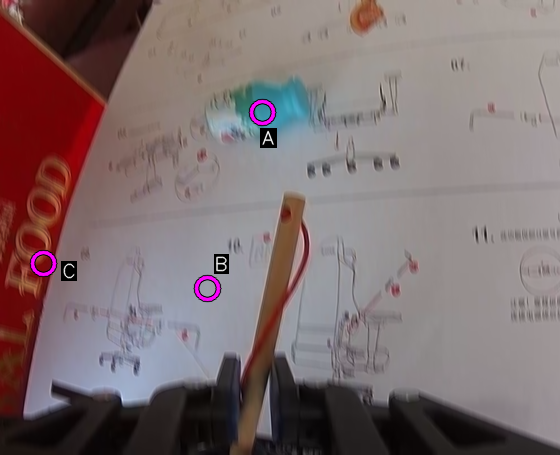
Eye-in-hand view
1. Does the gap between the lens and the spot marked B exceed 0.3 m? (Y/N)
N
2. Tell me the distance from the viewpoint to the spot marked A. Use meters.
0.242 m
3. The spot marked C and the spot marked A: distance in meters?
0.225 m
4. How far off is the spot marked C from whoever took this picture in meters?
0.315 m
